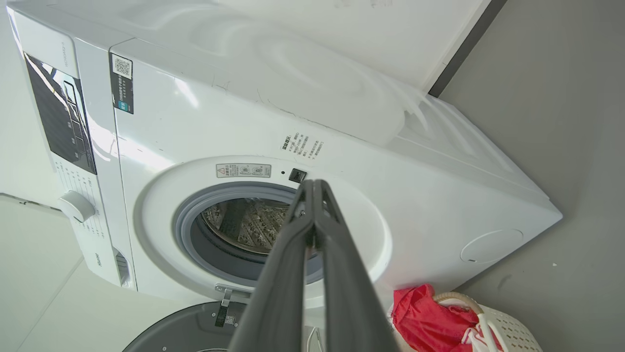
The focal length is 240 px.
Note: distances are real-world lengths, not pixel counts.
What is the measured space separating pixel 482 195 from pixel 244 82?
382 mm

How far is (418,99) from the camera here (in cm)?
66.3

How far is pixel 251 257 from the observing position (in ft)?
2.065

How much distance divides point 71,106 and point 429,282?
0.694 meters

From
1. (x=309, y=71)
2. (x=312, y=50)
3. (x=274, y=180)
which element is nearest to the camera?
(x=274, y=180)

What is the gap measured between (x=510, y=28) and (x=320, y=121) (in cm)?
73.7

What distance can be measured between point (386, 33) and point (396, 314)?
0.790 meters

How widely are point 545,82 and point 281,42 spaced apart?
605 millimetres

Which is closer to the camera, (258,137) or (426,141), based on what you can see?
(258,137)

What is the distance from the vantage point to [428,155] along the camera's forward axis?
356mm

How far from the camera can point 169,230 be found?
458mm

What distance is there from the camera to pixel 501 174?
432mm

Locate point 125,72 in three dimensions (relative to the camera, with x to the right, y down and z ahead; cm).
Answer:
(-20.3, -11.0, 25.7)

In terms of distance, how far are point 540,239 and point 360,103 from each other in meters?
0.439

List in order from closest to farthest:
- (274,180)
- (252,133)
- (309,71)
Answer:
(252,133) → (274,180) → (309,71)

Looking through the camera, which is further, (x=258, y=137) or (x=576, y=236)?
(x=576, y=236)

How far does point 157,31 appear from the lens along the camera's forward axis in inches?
12.39

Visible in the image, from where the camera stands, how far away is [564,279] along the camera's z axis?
394mm

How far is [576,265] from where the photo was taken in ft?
1.255

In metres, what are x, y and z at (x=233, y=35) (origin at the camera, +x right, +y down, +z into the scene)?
(-0.140, -0.248, 0.430)

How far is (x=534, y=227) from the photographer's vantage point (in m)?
0.416

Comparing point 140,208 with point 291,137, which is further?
point 140,208

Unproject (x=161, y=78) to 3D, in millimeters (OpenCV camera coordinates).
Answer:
(-163, -104, 259)
